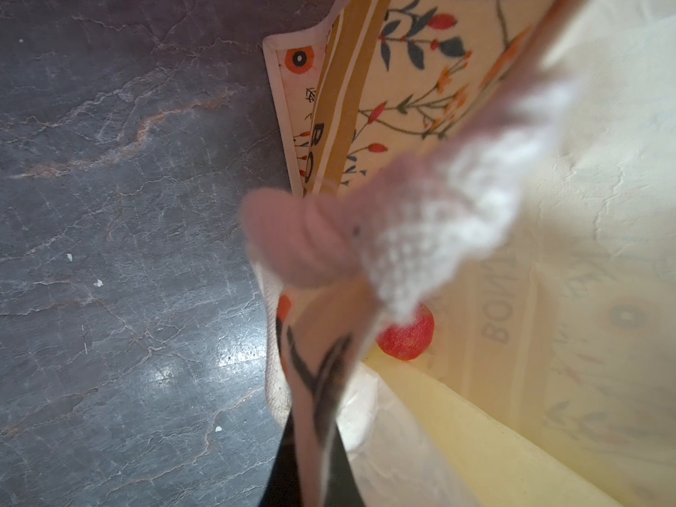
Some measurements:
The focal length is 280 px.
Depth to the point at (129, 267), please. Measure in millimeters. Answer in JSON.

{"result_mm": 235}

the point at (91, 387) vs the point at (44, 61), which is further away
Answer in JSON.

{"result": "point at (91, 387)"}

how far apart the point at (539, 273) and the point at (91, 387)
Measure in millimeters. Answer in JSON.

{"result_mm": 401}

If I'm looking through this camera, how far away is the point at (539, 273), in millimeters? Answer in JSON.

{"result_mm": 251}

